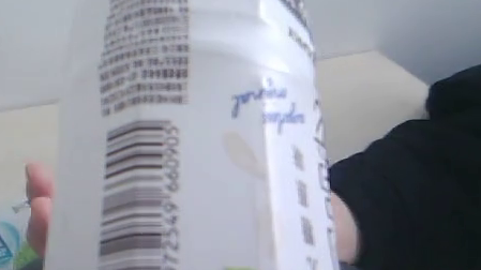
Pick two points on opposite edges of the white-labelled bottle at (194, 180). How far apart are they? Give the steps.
Real span ≈ 5.4 cm
Opposite edges: (57, 180), (327, 180)
Apparent span = 327 − 57 = 270 px
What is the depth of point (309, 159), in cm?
10.5
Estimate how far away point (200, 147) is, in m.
0.09
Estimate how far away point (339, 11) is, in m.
0.70
